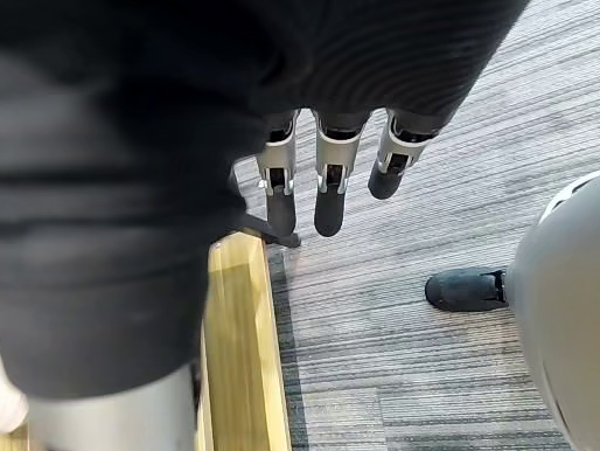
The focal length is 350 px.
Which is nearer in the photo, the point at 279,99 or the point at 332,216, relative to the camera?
the point at 279,99

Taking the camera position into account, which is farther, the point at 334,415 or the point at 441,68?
the point at 334,415

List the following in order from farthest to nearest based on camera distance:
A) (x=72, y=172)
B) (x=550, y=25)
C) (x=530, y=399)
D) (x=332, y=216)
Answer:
(x=550, y=25), (x=530, y=399), (x=332, y=216), (x=72, y=172)

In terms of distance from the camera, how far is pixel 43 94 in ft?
0.124

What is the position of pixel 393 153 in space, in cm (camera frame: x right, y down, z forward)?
(3.7, -2.8, 13.8)

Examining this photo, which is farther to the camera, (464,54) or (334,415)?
(334,415)

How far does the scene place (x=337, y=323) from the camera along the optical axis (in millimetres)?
586

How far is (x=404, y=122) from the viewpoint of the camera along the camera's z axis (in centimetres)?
10.3

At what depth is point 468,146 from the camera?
536 millimetres

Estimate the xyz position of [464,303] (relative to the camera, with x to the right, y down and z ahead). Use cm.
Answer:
(23.1, 11.0, 48.4)

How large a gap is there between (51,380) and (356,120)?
10.0 centimetres

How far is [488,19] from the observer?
0.057 meters

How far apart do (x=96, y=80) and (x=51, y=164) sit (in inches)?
0.41

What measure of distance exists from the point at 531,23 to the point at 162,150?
66.9 cm

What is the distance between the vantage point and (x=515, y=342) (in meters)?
0.469

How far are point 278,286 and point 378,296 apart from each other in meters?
0.189

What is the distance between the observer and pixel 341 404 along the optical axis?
1.838ft

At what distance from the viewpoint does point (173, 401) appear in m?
0.057

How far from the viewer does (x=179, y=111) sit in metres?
0.044

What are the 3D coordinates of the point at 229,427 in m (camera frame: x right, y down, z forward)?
(-0.107, 0.307, 0.526)

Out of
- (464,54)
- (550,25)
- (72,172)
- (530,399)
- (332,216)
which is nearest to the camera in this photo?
(72,172)

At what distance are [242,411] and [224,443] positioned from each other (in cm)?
5.5

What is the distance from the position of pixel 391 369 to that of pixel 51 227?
0.567 m
